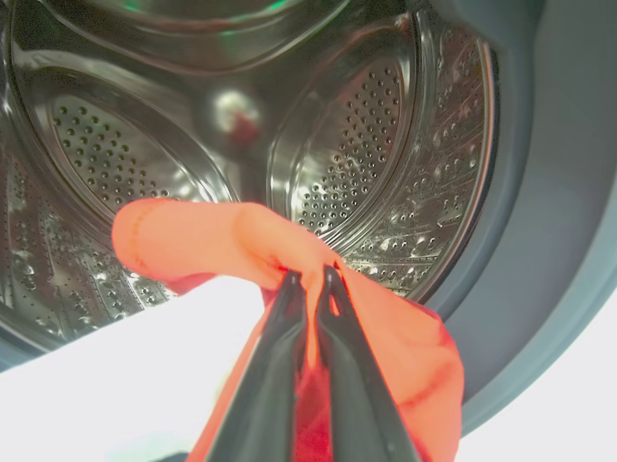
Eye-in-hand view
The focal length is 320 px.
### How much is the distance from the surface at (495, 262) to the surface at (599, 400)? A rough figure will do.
9 centimetres

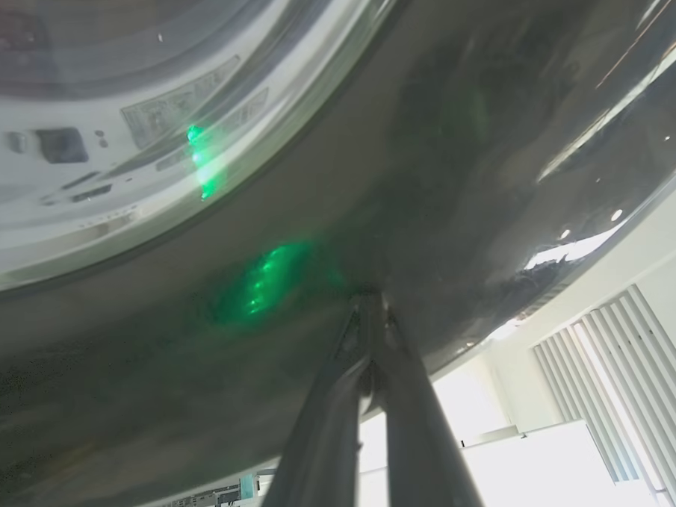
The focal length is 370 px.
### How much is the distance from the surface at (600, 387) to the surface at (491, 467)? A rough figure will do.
124 centimetres

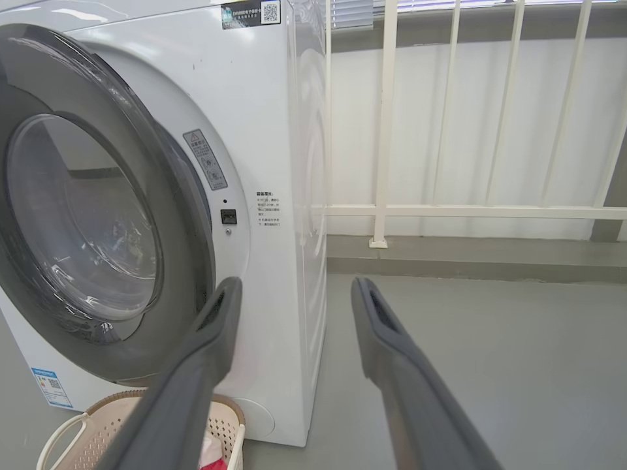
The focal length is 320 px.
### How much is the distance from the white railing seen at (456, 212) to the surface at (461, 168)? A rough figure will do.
18 centimetres

